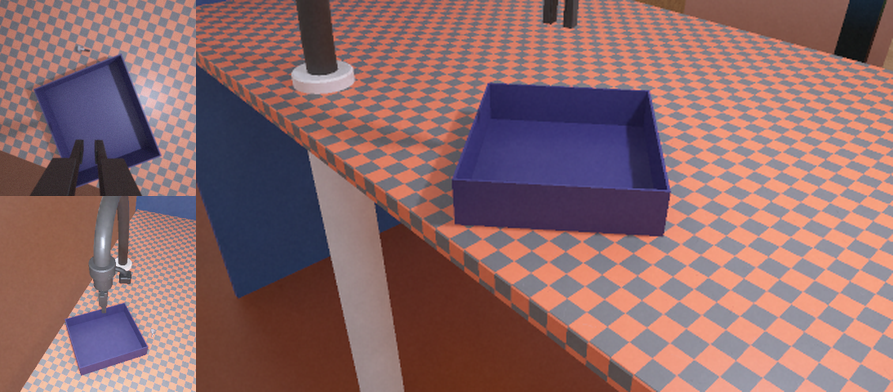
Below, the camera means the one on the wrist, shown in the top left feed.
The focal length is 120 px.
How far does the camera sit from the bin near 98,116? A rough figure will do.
around 31 centimeters
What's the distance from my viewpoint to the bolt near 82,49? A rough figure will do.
around 30 centimeters
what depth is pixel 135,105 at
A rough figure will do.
around 30 centimeters
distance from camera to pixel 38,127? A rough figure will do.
around 31 centimeters
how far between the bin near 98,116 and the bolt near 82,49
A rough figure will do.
around 18 centimeters
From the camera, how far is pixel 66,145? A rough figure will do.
around 31 centimeters
